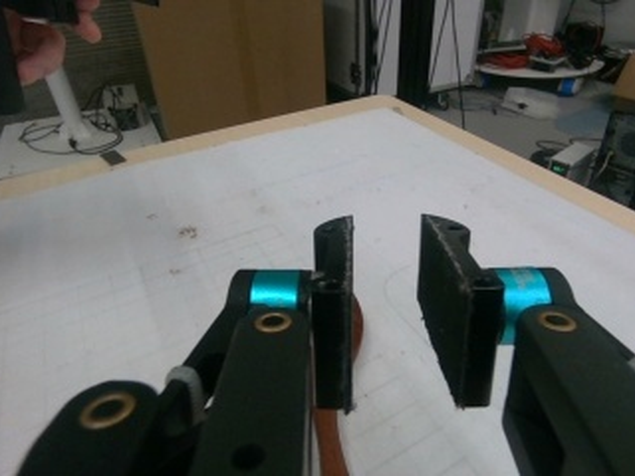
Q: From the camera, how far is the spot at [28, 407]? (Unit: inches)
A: 10.5
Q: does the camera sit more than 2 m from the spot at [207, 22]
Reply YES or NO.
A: NO
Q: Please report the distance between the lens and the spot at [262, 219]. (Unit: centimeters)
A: 41.2
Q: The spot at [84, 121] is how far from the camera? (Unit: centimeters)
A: 208.6
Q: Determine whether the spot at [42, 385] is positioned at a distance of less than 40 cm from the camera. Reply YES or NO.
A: YES
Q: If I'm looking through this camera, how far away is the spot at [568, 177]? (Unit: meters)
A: 1.522
